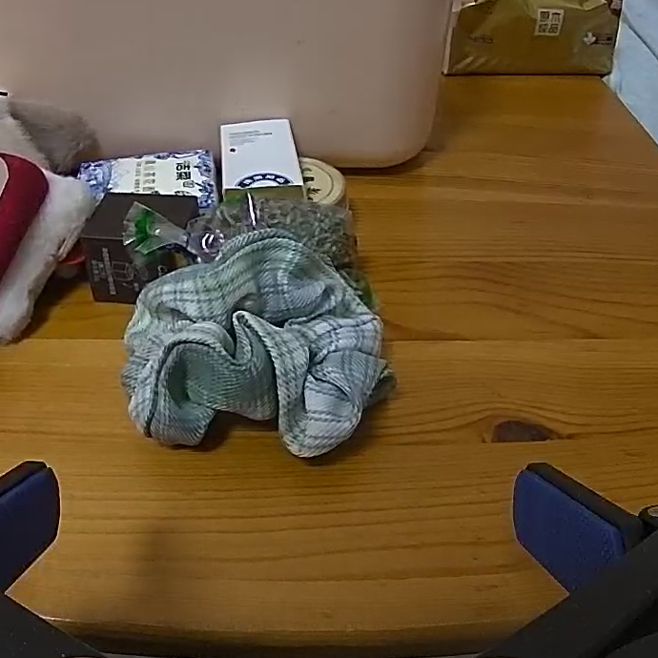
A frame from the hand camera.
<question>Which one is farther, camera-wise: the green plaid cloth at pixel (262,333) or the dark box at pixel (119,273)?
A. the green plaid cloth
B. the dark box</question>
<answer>B</answer>
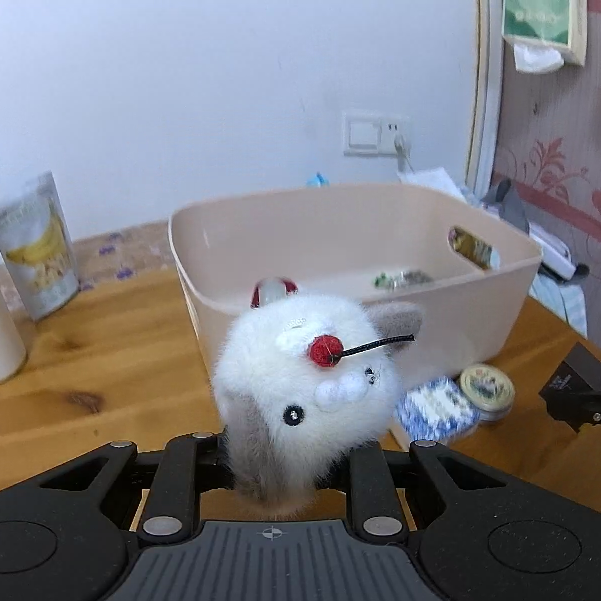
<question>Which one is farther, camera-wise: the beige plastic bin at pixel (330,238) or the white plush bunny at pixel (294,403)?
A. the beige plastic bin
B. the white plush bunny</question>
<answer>A</answer>
